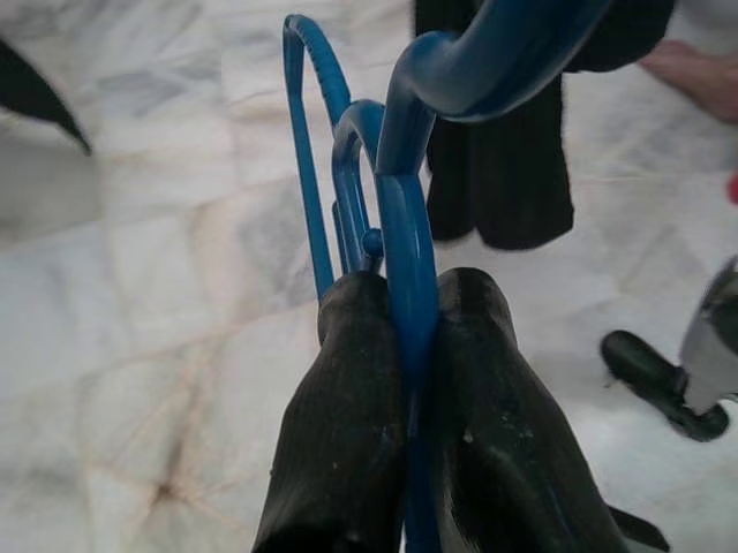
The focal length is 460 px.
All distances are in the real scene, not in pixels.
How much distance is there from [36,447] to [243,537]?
0.375 metres

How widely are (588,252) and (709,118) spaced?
379 mm

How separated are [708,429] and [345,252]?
0.666 m

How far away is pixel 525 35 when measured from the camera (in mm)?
63

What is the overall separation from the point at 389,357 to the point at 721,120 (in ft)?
3.352

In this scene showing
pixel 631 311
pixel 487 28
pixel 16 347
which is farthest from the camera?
pixel 16 347

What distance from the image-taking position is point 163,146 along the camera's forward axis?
85.9 cm

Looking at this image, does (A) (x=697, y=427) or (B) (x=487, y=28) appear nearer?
(B) (x=487, y=28)

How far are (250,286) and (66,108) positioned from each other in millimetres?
474

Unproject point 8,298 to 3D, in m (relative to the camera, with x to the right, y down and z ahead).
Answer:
(-0.654, 0.038, 0.817)

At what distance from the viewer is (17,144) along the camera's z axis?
908 millimetres

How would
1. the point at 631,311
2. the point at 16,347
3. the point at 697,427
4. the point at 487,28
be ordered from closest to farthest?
the point at 487,28 → the point at 697,427 → the point at 631,311 → the point at 16,347

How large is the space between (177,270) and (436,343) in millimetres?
788

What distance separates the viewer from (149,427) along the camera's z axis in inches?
27.51

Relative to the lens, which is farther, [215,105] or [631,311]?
[215,105]

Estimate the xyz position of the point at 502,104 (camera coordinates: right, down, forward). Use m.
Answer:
(0.020, -0.027, 0.070)

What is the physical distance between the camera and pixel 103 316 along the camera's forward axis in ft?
2.555

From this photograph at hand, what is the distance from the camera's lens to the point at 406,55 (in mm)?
70

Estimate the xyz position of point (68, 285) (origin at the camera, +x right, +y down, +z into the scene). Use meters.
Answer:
(-0.538, 0.013, 0.807)

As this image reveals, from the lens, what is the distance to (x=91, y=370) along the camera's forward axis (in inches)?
29.50

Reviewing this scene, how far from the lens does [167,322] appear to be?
75.6cm

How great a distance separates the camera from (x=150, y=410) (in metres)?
0.708

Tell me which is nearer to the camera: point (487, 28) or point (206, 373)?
point (487, 28)
